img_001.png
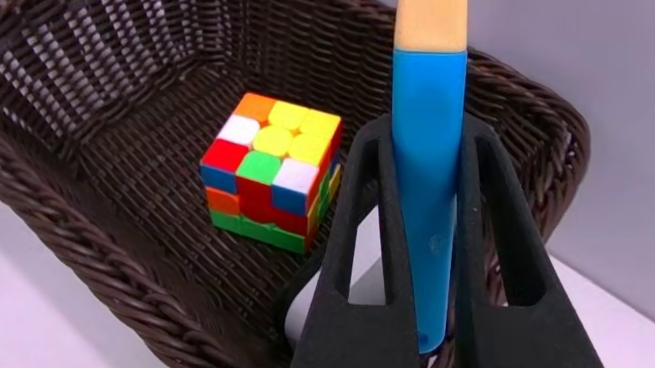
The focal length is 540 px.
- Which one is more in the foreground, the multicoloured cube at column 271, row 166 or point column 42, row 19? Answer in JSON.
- {"value": "multicoloured cube at column 271, row 166"}
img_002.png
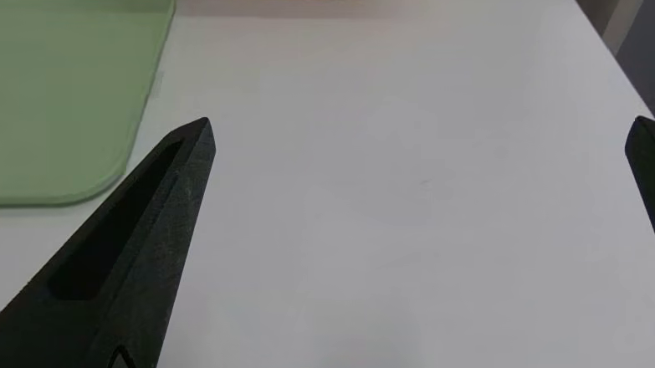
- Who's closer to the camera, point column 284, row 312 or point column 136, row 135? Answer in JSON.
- {"value": "point column 284, row 312"}
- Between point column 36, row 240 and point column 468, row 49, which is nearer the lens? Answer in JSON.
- {"value": "point column 36, row 240"}
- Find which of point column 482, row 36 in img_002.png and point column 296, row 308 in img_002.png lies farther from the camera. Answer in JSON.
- {"value": "point column 482, row 36 in img_002.png"}
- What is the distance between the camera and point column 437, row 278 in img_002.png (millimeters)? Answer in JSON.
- {"value_mm": 318}
